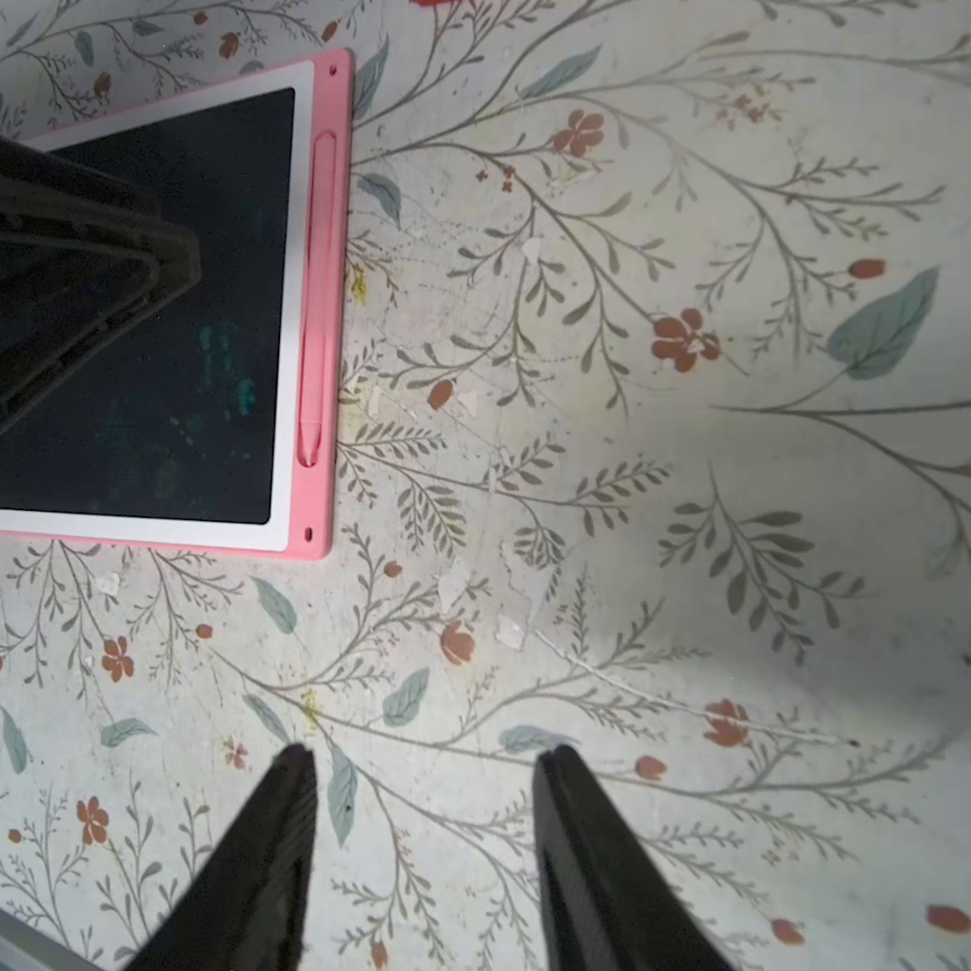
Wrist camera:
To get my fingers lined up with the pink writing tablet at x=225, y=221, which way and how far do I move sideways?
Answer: left by 89 mm
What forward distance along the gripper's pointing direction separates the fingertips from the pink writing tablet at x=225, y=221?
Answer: 191 mm
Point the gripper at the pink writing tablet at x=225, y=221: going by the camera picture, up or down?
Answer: up
